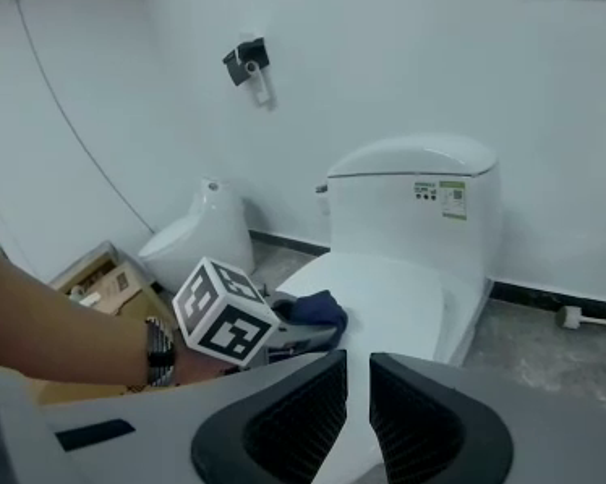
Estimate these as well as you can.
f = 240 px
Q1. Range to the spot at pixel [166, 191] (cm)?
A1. 166.9 centimeters

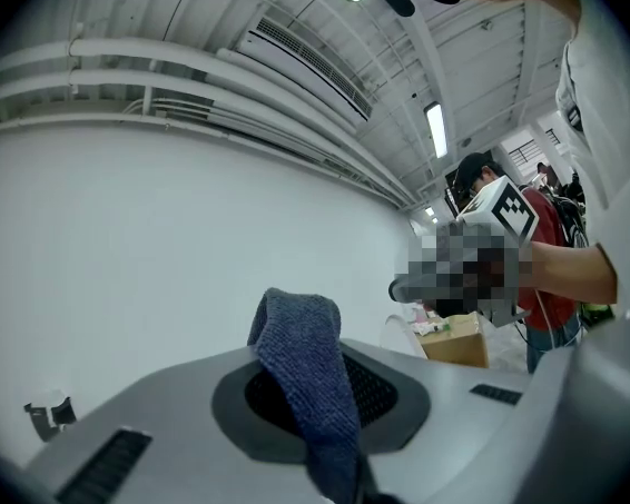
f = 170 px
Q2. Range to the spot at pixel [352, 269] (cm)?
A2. 147.2 centimeters

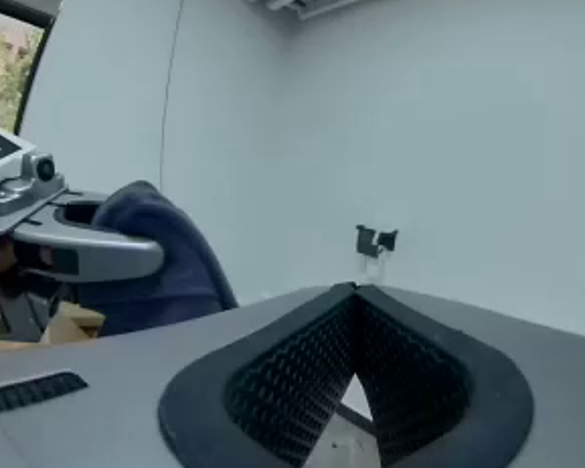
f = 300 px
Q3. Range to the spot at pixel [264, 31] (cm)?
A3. 186.1 centimeters

